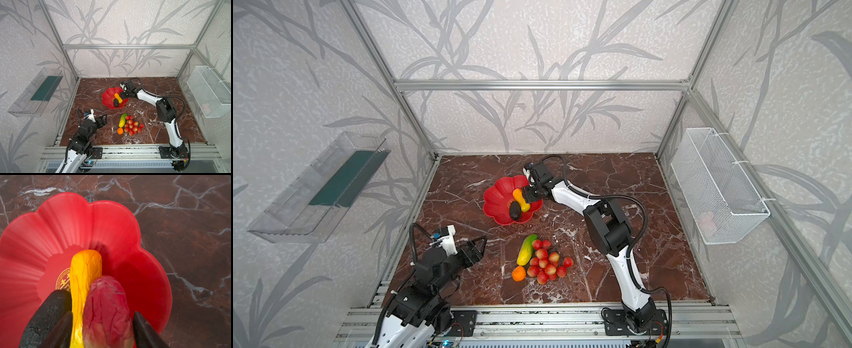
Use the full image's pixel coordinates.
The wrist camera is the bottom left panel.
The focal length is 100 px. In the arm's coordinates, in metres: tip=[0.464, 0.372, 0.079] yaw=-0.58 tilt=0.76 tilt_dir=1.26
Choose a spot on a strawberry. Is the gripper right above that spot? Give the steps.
Strawberry: at (108, 304)
Going straight down, the gripper lands at: (100, 316)
Offset right in the image ≈ 0.009 m
Offset up in the image ≈ 0.010 m
Image right, in the arm's axes = (cos(yaw), sin(yaw)) = (cos(-0.58), sin(-0.58)) = (0.836, -0.548)
Image up, in the arm's axes = (-sin(yaw), cos(yaw)) = (0.548, 0.836)
Move = offset right × image right + offset up × image up = 0.009 × (0.836, -0.548) + 0.010 × (0.548, 0.836) = (0.013, 0.003) m
Goal = tip + move = (0.464, 0.372) + (0.013, 0.003) = (0.477, 0.375) m
Distance to move = √(0.013² + 0.003²) = 0.013 m
Lined up (within 0.02 m)? 0.013 < 0.02, so yes
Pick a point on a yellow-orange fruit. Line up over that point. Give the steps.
Yellow-orange fruit: at (85, 266)
Going straight down, the gripper lands at: (100, 316)
Offset right in the image ≈ -0.023 m
Offset up in the image ≈ 0.047 m
Image right, in the arm's axes = (cos(yaw), sin(yaw)) = (cos(-0.58), sin(-0.58)) = (0.836, -0.548)
Image up, in the arm's axes = (-sin(yaw), cos(yaw)) = (0.548, 0.836)
Move = offset right × image right + offset up × image up = -0.023 × (0.836, -0.548) + 0.047 × (0.548, 0.836) = (0.007, 0.052) m
Goal = tip + move = (0.464, 0.372) + (0.007, 0.052) = (0.471, 0.424) m
Distance to move = √(0.007² + 0.052²) = 0.052 m
Lined up already (within 0.02 m)? 0.052 ≥ 0.02, so no
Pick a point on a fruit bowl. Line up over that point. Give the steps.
Fruit bowl: at (70, 220)
Going straight down, the gripper lands at: (100, 316)
Offset right in the image ≈ -0.057 m
Offset up in the image ≈ 0.119 m
Image right, in the arm's axes = (cos(yaw), sin(yaw)) = (cos(-0.58), sin(-0.58)) = (0.836, -0.548)
Image up, in the arm's axes = (-sin(yaw), cos(yaw)) = (0.548, 0.836)
Move = offset right × image right + offset up × image up = -0.057 × (0.836, -0.548) + 0.119 × (0.548, 0.836) = (0.018, 0.131) m
Goal = tip + move = (0.464, 0.372) + (0.018, 0.131) = (0.482, 0.503) m
Distance to move = √(0.018² + 0.131²) = 0.132 m
Lined up already (within 0.02 m)? 0.132 ≥ 0.02, so no
